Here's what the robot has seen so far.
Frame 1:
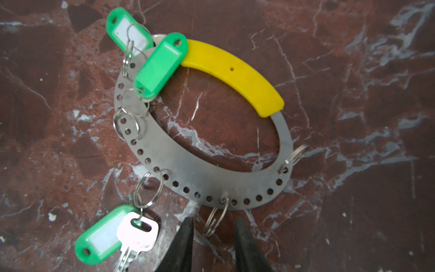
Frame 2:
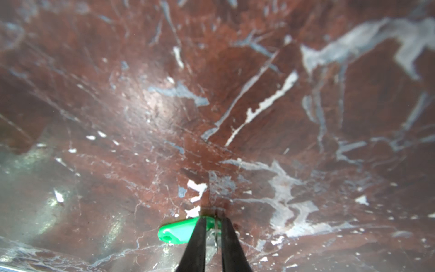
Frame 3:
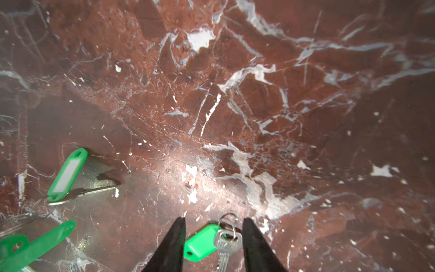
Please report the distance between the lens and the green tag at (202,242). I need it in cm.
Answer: 14.3
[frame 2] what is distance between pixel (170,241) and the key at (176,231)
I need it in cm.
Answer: 1.5
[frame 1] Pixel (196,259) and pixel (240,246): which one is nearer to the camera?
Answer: pixel (240,246)
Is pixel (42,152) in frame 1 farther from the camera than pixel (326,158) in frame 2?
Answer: yes
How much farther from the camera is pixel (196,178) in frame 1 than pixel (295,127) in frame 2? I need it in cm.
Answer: 4.2
